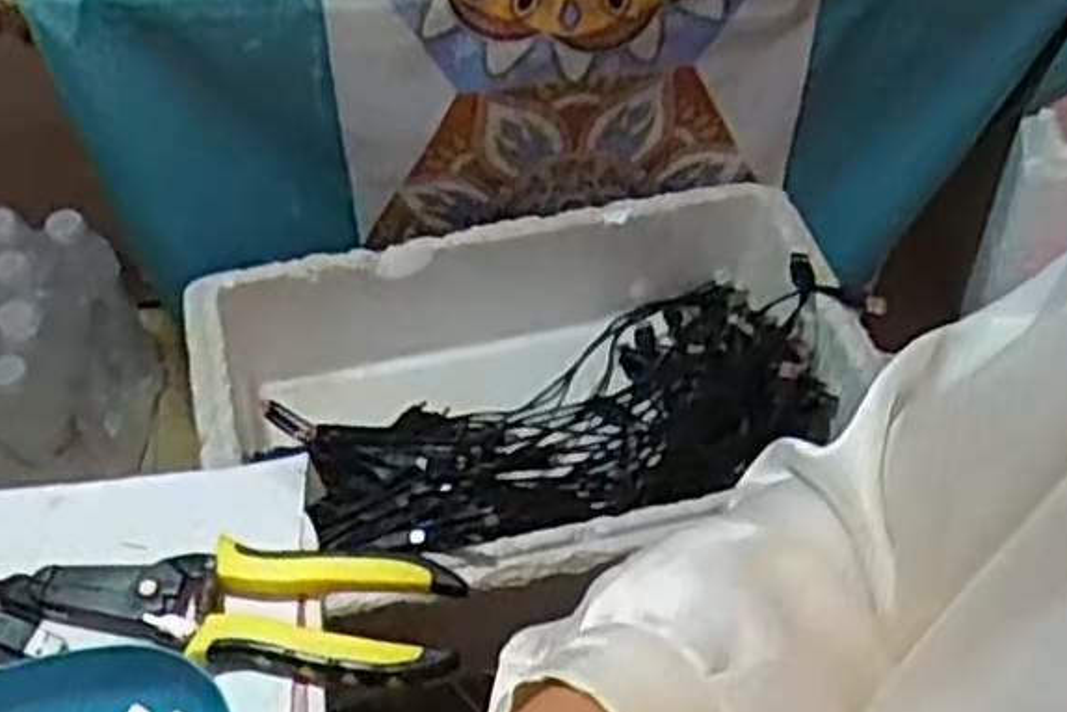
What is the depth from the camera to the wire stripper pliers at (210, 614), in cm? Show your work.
Edges: (28, 611), (442, 655)
True size parallel to the image plane ≈ 16.7 cm
Size in pixels = √((442 - 28)² + (655 - 611)²) = 416 px
Focal length ≈ 1210 px
Distance = focal length × true size / size in pixels = 1210 × 16.7 / 416 = 48.6 cm
